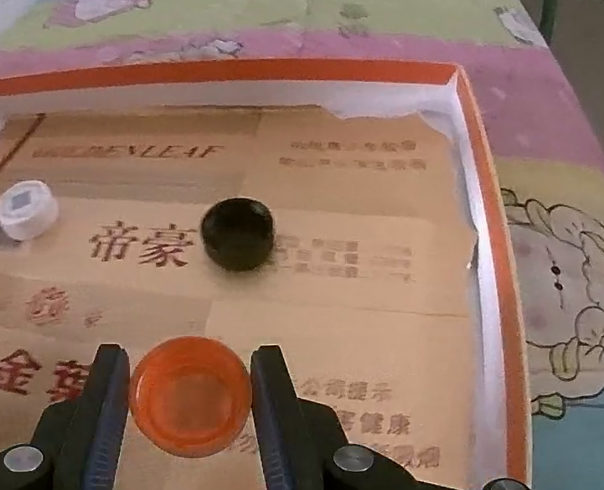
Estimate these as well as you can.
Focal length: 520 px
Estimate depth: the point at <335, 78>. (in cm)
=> The point at <335, 78> sits about 27.1 centimetres away.
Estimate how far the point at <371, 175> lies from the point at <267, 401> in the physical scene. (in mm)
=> I'd say 165 millimetres.
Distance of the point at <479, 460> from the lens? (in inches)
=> 6.3 inches, roughly.
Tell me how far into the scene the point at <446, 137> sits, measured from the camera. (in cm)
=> Around 26.0 centimetres.
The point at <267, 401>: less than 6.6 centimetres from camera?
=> nope
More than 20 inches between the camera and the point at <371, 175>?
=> nope
